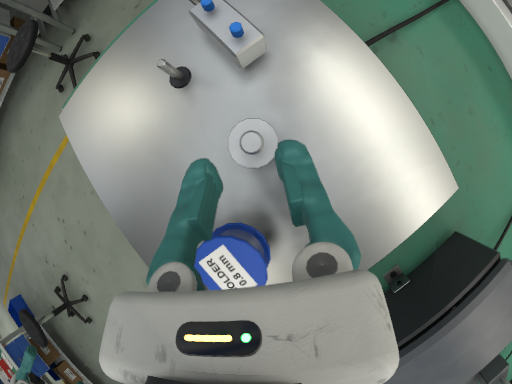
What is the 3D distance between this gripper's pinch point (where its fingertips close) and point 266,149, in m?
0.057

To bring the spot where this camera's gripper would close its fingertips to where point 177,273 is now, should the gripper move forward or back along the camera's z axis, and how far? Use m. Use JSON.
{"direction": "back", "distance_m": 0.049}

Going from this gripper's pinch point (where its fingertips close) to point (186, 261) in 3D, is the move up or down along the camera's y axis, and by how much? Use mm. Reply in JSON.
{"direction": "down", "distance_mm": 39}

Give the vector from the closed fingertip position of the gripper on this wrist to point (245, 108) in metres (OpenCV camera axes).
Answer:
(-0.004, -0.057, 0.065)

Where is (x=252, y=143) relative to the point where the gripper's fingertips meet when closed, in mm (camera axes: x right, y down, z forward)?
(2, -22, 45)

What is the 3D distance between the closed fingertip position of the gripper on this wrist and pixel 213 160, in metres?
0.082

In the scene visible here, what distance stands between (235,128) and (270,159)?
3.6cm

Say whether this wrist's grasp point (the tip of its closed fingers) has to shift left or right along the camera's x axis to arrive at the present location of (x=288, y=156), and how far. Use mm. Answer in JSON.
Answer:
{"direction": "right", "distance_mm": 19}

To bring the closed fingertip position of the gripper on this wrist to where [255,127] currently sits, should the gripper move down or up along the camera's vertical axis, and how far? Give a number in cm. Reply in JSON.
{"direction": "up", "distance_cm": 3.6}

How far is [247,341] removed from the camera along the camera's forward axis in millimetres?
39

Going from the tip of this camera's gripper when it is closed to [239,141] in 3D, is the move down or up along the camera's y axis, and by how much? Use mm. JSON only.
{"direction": "up", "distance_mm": 26}

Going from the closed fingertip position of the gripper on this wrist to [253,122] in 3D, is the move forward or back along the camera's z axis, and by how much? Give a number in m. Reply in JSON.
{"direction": "forward", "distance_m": 0.051}

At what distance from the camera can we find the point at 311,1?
0.542ft

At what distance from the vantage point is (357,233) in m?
0.191

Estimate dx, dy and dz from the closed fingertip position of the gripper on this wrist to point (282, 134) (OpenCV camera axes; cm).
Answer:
(2.6, -3.4, 6.5)

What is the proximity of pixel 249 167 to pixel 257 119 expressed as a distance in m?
0.038

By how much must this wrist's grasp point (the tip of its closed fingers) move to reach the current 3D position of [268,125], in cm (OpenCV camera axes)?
(1.4, -3.8, 5.0)

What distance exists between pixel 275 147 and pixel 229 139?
3.6 cm

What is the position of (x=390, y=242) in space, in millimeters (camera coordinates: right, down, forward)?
(125, 47, 188)

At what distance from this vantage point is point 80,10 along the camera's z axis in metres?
1.093
